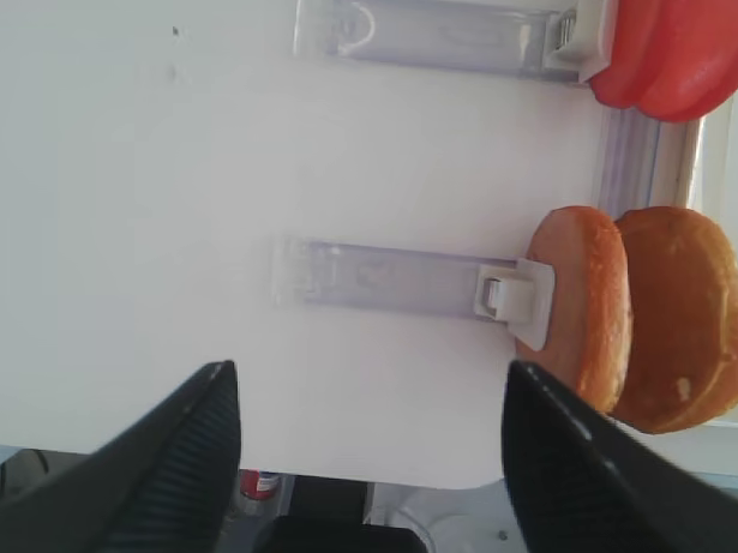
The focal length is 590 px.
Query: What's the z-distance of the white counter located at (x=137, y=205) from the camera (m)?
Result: Roughly 0.304 m
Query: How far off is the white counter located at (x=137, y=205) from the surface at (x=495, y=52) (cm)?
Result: Roughly 20.1 cm
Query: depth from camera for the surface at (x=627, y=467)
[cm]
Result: Roughly 8.0 cm
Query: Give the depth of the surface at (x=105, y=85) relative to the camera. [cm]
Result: Roughly 29.7 cm
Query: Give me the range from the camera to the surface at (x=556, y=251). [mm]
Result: Roughly 252 mm
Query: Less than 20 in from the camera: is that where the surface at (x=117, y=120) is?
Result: Yes
